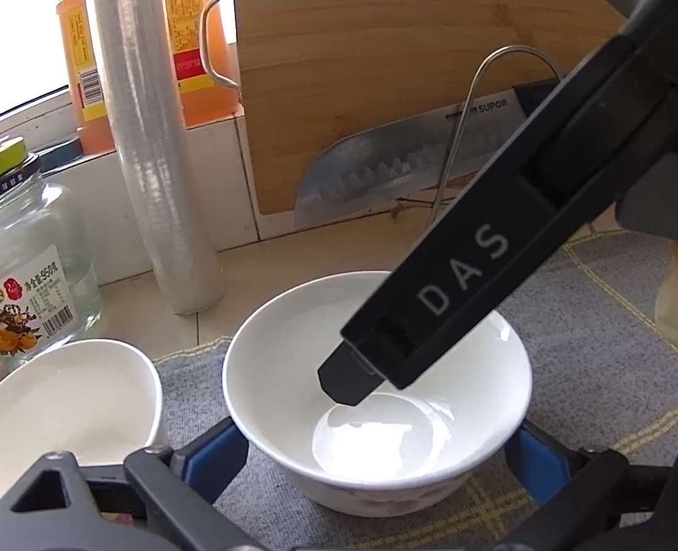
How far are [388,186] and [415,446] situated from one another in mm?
176

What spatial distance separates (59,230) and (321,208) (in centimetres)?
17.3

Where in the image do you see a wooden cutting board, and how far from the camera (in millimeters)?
(384, 55), 279 millimeters

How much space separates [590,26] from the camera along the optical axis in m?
0.289

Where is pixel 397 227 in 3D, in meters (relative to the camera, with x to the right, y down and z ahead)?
(0.047, -0.039, 0.373)

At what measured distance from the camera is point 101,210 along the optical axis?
0.335 m

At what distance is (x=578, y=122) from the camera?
0.205ft

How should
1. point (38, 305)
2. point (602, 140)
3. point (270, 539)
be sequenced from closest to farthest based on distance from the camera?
point (602, 140), point (270, 539), point (38, 305)

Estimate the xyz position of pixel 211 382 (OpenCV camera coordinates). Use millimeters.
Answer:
(-70, 57, 238)

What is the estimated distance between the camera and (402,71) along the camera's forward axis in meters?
0.282

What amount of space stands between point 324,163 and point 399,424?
17.2 cm

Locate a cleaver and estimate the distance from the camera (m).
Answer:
(384,172), 0.287 m

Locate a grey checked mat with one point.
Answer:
(661, 332)

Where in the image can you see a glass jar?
(15, 270)

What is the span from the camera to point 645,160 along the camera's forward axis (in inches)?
2.34

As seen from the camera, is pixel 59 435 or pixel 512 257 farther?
pixel 59 435

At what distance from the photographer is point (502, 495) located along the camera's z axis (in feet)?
0.523

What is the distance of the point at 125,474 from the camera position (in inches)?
3.49

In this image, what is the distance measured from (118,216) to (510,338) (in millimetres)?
311

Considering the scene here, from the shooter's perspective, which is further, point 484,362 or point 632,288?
point 632,288

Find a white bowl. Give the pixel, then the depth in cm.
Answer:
(273, 369), 17.5 cm

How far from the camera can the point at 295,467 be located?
11.7 centimetres
